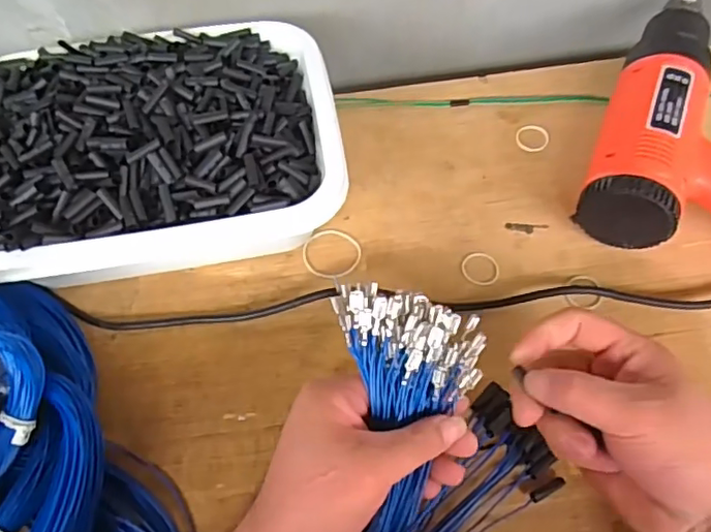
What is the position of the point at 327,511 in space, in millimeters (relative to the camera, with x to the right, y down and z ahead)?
(-15, 130, 311)

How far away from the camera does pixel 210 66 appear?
474mm

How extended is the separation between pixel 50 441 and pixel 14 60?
0.313m

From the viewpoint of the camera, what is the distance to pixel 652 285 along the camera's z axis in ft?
1.560

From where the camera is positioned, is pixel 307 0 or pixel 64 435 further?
pixel 307 0

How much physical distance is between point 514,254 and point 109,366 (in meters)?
0.330

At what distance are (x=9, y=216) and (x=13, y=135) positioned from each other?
0.070 metres

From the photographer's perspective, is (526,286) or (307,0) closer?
(526,286)

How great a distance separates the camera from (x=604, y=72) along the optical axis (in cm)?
58.3

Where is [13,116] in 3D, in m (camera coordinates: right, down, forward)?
(-0.257, -0.112, 0.446)

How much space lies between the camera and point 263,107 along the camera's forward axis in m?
0.458

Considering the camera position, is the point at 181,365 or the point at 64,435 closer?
the point at 64,435

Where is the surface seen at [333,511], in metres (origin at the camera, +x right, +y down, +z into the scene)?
(-0.012, 0.130, 0.312)

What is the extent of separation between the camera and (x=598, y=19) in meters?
0.627

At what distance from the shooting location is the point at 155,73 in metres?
0.465

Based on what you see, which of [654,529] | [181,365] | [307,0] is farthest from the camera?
[307,0]

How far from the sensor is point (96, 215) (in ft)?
1.369

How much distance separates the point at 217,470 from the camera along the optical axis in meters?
0.410

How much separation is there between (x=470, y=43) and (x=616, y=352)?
39.5cm

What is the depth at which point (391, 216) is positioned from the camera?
512mm

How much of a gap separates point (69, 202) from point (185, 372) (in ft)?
0.482

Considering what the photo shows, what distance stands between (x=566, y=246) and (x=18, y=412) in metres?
0.425

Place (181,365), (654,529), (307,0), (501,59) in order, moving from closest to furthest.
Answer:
(654,529) < (181,365) < (307,0) < (501,59)
